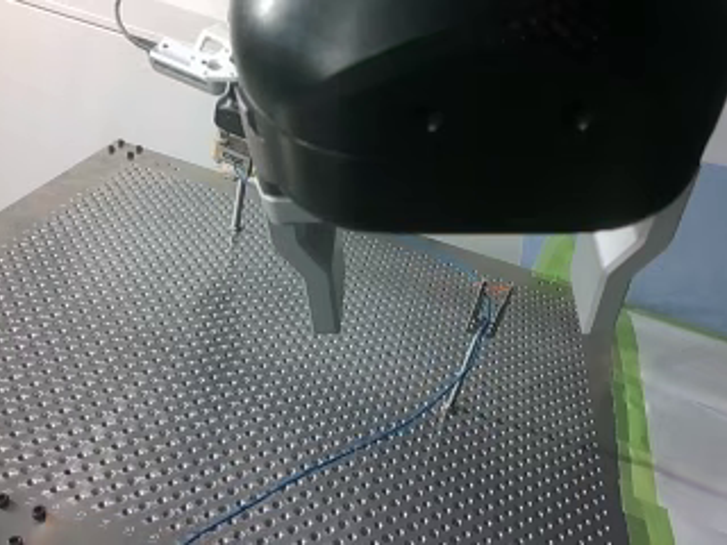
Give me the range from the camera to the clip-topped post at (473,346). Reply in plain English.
The clip-topped post at (473,346) appears at a camera distance of 721 millimetres.
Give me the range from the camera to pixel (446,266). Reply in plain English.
Pixel (446,266) appears at a camera distance of 1039 millimetres.
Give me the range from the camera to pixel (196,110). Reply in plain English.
Pixel (196,110) appears at a camera distance of 1568 millimetres.
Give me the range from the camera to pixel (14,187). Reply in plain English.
Pixel (14,187) appears at a camera distance of 1777 millimetres.
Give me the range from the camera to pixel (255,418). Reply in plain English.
Pixel (255,418) appears at a camera distance of 682 millimetres.
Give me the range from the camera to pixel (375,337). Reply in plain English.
Pixel (375,337) appears at a camera distance of 845 millimetres.
